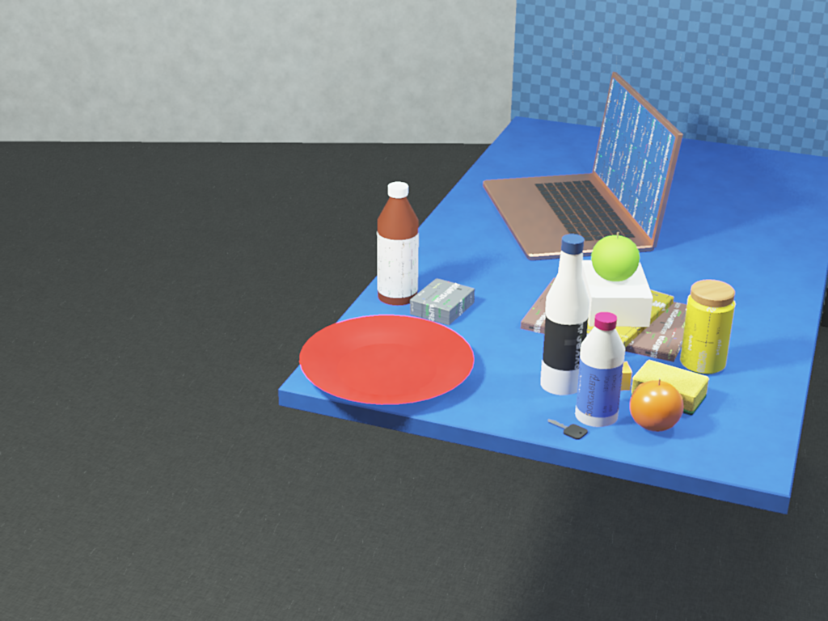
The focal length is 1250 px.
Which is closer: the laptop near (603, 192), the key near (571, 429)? the key
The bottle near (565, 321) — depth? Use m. 1.72 metres
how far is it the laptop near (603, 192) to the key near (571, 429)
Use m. 0.81 metres
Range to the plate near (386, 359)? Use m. 1.85 metres
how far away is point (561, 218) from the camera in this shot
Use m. 2.28 metres
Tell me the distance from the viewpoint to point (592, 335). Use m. 1.67 metres
